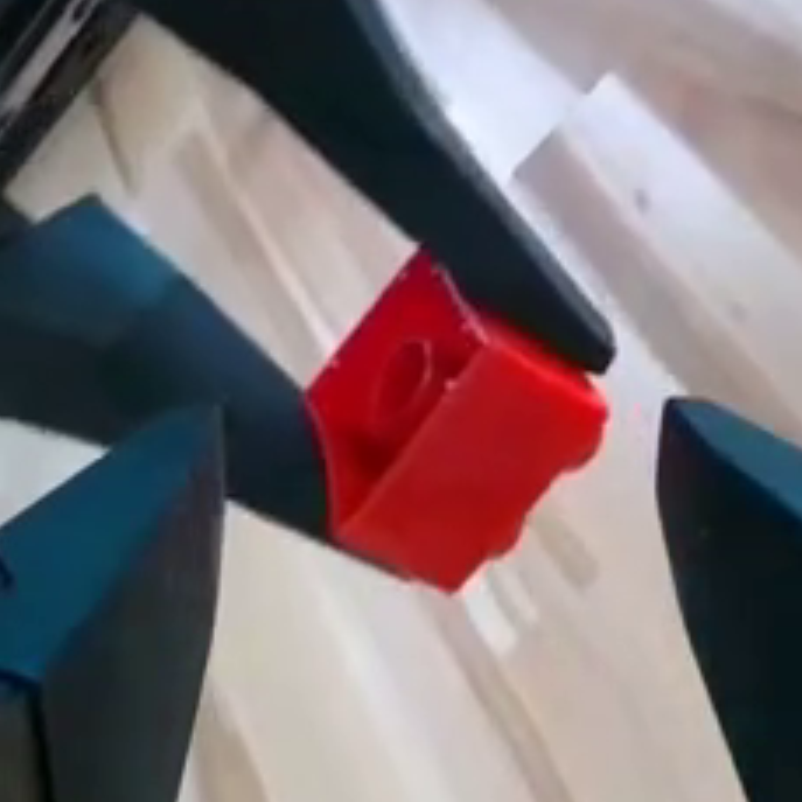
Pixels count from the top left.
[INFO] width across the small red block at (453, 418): 1.3 in
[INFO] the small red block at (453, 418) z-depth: 5.3 in
